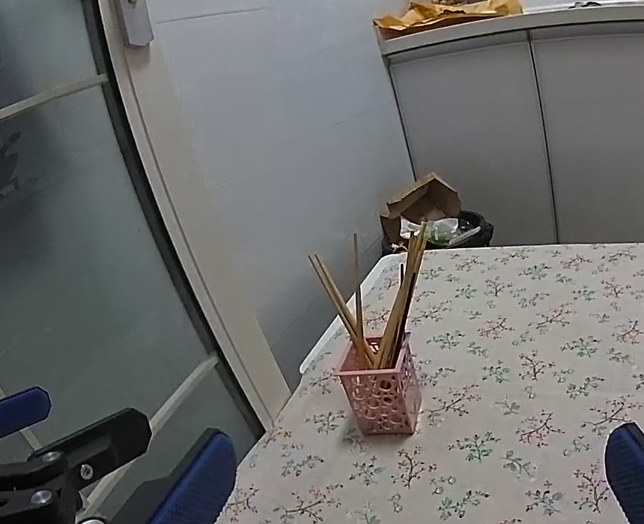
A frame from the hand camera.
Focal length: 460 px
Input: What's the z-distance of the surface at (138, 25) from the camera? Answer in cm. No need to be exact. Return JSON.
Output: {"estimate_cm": 46}
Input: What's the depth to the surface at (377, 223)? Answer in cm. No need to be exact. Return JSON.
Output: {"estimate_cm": 117}
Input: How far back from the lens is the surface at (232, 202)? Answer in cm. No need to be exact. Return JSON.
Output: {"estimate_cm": 79}
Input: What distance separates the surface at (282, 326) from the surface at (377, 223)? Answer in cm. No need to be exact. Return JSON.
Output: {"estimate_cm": 42}
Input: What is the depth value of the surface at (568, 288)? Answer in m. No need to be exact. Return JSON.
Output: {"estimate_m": 0.66}
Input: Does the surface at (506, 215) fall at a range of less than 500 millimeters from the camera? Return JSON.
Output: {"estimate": false}
